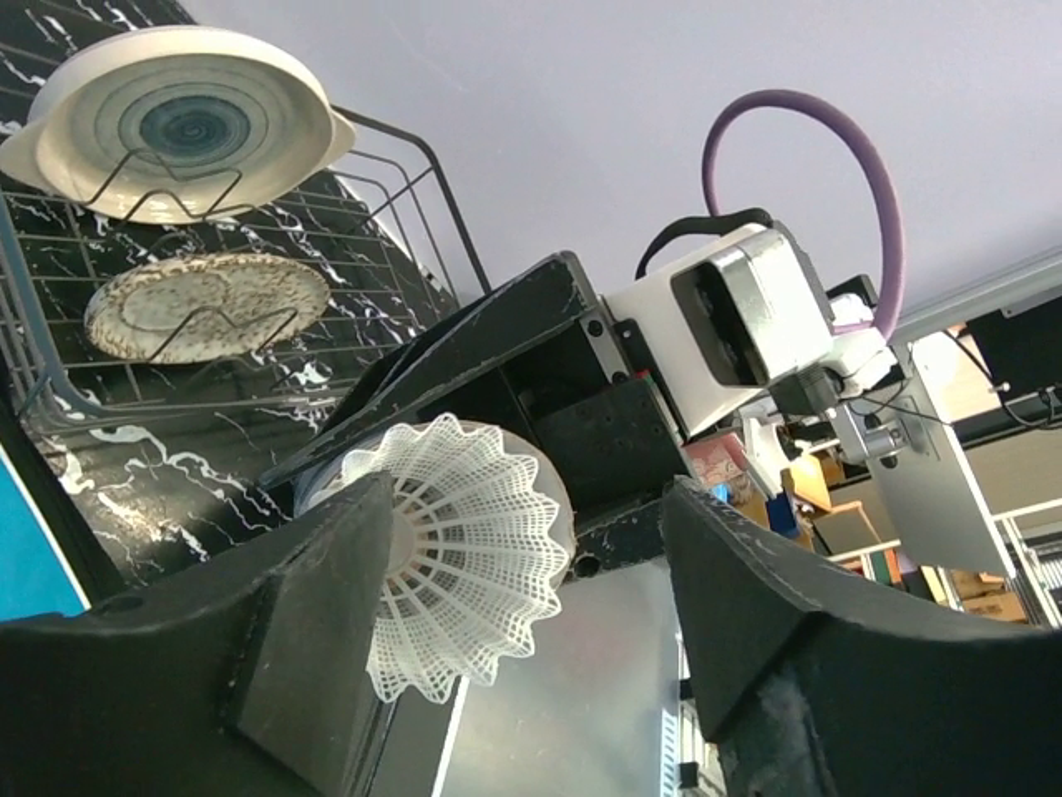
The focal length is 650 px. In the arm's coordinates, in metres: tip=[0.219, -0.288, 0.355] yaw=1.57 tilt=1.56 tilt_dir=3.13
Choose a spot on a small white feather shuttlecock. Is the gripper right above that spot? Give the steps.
Small white feather shuttlecock: pixel (473, 563)
Going straight down, the gripper lands at: (433, 529)
Error right in the picture: about 0.010 m
Error up in the picture: about -0.007 m
Picture right, in the arm's axes = (cos(yaw), sin(yaw)) = (cos(1.57), sin(1.57)) = (0.001, 1.000)
Picture up, in the arm's axes = (-sin(yaw), cos(yaw)) = (-1.000, 0.001)
Move = error right * picture right + error up * picture up = 0.010 * (0.001, 1.000) + (-0.007) * (-1.000, 0.001) = (0.007, 0.010) m
New position = tip + move = (0.219, -0.288) + (0.007, 0.010) = (0.226, -0.278) m
Length of the move = sqrt(0.007^2 + 0.010^2) = 0.012 m
Lined up (within 0.02 m)? 0.012 < 0.02, so yes
